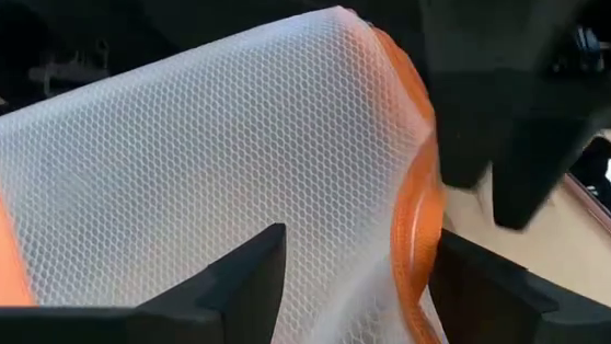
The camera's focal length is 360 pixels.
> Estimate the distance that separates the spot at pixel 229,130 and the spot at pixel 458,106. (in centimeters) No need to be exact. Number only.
9
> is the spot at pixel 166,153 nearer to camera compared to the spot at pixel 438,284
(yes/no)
no
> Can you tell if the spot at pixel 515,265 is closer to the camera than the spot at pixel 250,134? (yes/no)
yes
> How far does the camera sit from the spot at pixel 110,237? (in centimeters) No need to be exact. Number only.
15
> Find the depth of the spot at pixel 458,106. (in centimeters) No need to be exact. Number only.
11
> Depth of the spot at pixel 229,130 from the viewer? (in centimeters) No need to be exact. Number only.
16
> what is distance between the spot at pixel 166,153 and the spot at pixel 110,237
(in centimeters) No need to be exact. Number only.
4
